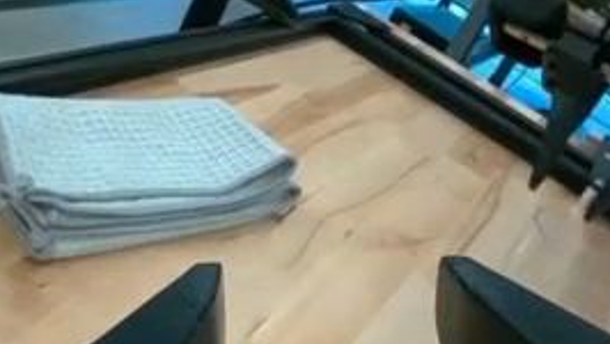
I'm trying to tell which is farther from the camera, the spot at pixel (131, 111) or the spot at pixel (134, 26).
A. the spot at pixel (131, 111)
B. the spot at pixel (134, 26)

B

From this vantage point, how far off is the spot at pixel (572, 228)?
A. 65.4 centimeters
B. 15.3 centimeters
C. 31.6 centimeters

A

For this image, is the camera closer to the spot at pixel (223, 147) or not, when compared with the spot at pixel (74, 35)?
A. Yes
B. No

A

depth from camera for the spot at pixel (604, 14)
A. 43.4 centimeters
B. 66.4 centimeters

A

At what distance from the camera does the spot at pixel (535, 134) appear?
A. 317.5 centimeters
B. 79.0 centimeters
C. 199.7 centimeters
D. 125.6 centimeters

B

